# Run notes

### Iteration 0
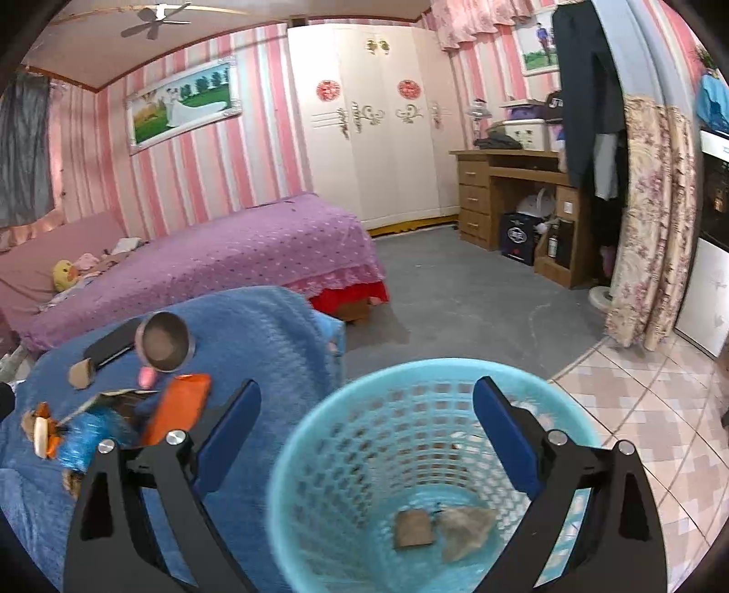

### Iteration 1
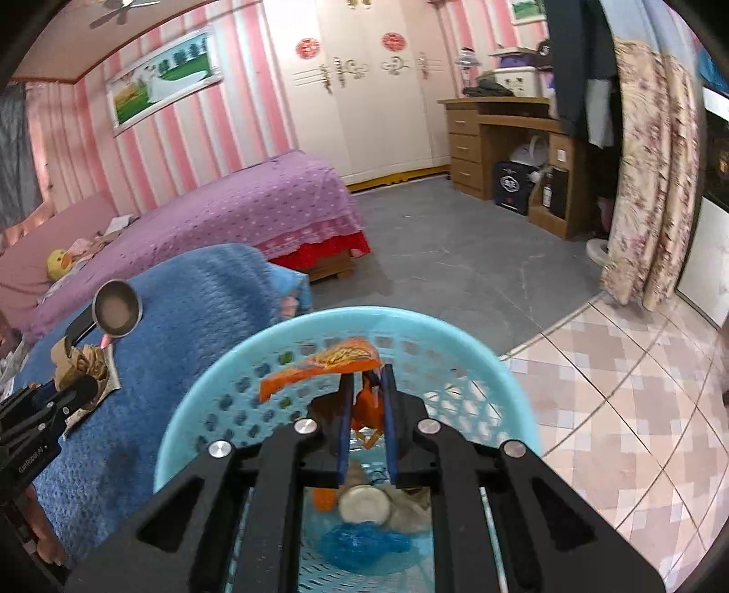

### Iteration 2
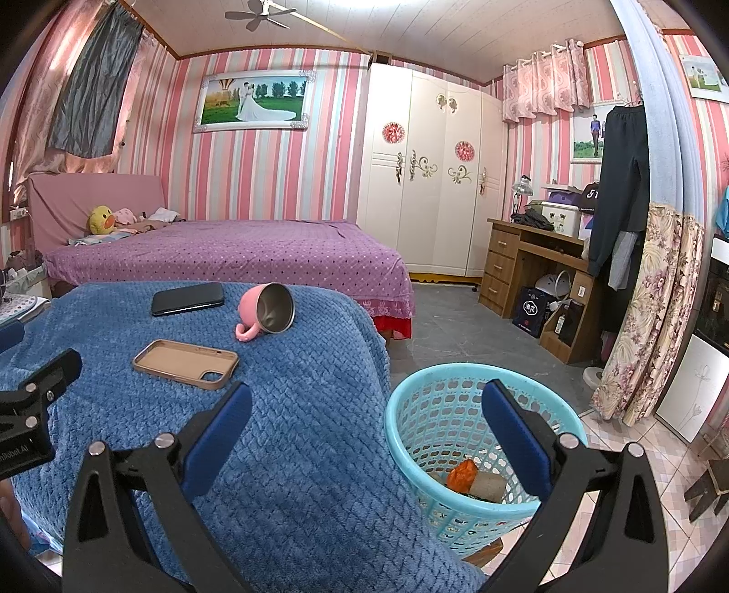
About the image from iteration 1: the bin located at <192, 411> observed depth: 18 cm
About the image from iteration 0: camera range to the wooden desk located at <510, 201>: 175 cm
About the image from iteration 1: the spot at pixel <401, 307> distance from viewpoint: 104 cm
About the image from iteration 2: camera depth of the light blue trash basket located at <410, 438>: 37 cm
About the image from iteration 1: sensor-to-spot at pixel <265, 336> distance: 23 cm
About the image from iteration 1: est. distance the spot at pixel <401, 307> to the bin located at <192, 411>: 90 cm
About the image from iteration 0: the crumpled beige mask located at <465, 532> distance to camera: 25 cm
